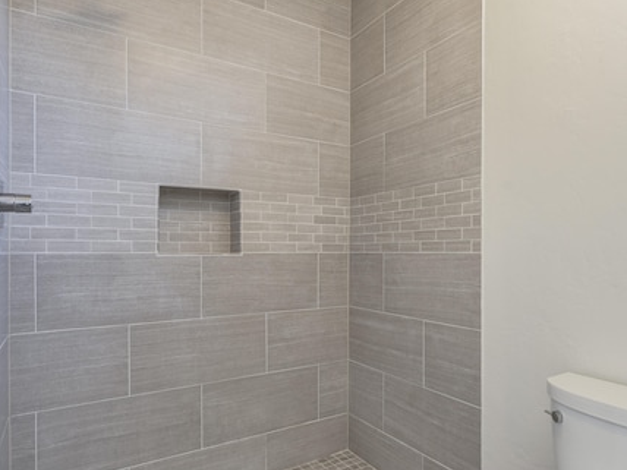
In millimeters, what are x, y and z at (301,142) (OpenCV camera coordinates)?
(-48, -434, 2079)

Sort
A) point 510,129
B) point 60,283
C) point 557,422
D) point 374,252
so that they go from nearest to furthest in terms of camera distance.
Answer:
1. point 557,422
2. point 510,129
3. point 60,283
4. point 374,252

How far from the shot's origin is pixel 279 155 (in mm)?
2023

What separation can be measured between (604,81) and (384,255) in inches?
42.2

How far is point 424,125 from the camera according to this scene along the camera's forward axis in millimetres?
1738

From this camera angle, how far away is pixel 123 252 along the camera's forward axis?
173 centimetres

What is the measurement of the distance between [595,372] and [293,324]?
128cm

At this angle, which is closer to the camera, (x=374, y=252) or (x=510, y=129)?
(x=510, y=129)

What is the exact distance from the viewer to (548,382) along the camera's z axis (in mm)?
1078

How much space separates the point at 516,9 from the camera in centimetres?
138

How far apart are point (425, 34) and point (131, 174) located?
130 cm

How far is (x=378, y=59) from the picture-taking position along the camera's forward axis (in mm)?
2020

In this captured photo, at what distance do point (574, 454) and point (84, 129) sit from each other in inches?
73.9

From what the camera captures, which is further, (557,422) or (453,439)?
(453,439)

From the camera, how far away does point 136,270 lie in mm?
1742

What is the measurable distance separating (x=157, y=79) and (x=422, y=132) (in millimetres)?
1073

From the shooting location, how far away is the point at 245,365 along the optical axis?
1910 millimetres

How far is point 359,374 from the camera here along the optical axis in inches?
81.5

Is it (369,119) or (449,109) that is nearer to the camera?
(449,109)

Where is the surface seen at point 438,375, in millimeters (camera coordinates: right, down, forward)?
(498, 557, 1615)

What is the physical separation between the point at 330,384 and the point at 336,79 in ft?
4.99

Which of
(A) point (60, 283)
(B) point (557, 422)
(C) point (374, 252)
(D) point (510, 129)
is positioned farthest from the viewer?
(C) point (374, 252)

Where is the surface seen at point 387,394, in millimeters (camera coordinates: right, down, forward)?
(341, 728, 1879)
